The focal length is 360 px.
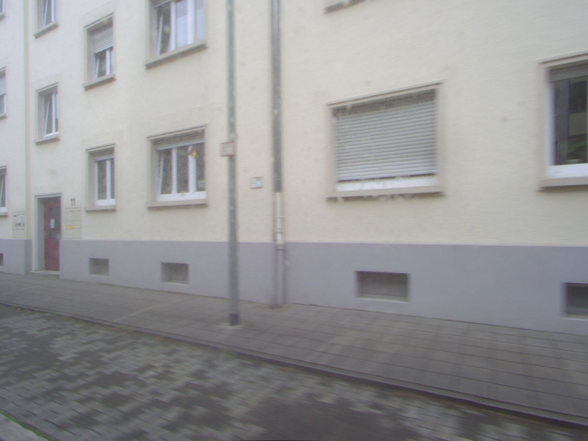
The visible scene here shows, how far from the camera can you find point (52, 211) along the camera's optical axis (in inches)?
424

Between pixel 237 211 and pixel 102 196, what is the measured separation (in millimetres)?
5892

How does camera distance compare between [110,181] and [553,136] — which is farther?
[110,181]

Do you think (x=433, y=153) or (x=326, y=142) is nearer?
(x=433, y=153)

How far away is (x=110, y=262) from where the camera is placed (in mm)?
8668

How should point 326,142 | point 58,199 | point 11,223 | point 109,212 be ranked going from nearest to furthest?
point 326,142 → point 109,212 → point 58,199 → point 11,223

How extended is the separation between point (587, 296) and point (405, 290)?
2187 millimetres

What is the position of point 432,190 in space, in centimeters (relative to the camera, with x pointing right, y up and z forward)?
(200, 41, 533)

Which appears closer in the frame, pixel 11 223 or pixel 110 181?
pixel 110 181

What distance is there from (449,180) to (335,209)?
5.78 feet

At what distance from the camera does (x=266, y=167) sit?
653 cm

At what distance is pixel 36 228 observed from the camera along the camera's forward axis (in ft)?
34.7

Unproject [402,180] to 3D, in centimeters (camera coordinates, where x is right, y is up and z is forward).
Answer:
(171, 60, 582)

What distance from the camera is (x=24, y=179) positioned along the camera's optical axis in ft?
35.2

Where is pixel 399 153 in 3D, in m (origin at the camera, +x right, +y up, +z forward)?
(1.65, 1.01, 5.77)

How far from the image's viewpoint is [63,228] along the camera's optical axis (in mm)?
9881

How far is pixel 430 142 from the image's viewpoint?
219 inches

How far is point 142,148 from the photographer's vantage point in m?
8.14

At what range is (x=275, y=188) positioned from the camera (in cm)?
656

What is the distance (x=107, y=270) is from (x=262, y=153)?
538cm

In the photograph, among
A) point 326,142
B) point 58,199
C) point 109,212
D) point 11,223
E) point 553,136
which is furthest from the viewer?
point 11,223

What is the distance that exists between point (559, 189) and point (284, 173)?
3977 mm

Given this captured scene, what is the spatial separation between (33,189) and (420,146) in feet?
36.4
